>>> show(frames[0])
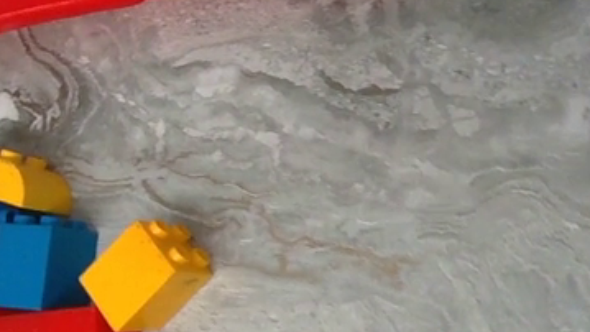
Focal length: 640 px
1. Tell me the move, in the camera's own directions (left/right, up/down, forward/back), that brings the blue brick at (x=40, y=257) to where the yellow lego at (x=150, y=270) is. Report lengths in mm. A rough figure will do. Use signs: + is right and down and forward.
[57, 4, -17]
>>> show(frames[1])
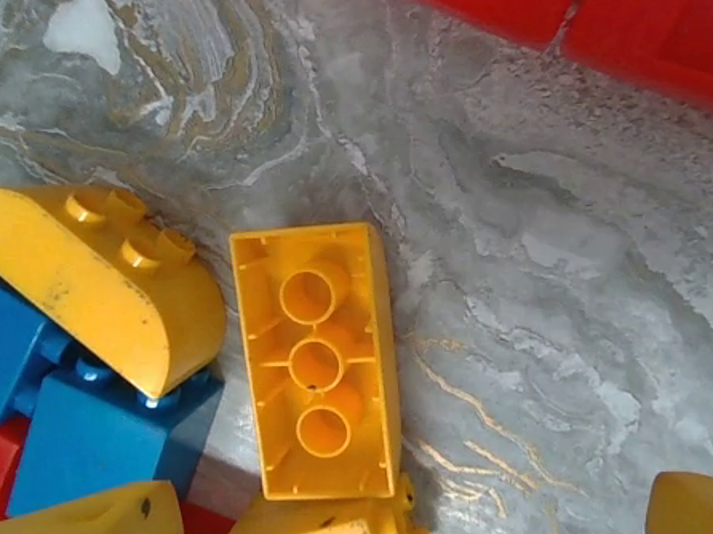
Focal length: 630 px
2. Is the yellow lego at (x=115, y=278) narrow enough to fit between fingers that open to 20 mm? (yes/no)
no
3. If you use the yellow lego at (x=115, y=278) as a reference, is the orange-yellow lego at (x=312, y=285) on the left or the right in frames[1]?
right
